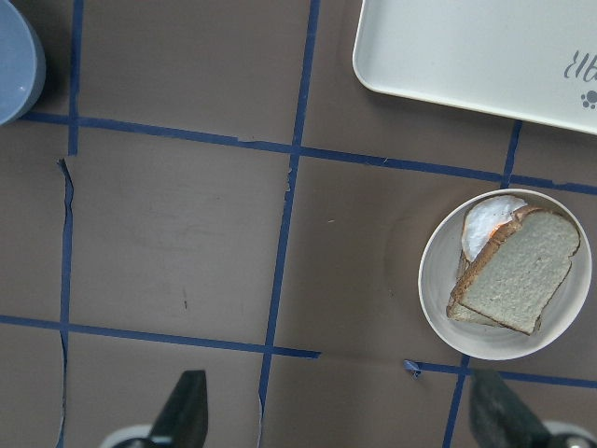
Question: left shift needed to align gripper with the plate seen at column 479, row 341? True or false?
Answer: False

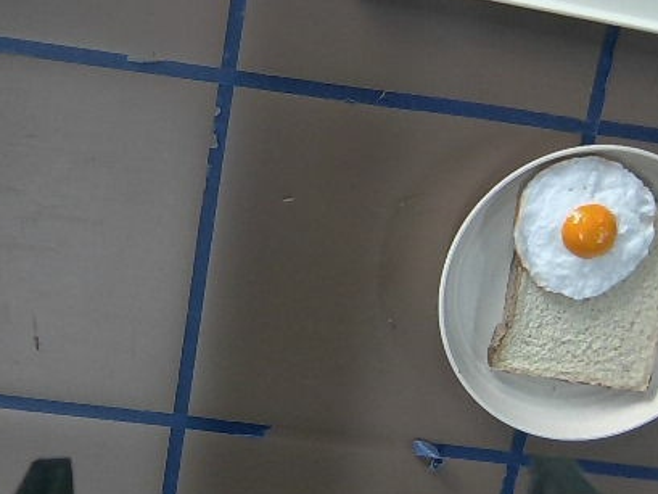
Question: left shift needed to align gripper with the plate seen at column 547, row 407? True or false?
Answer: False

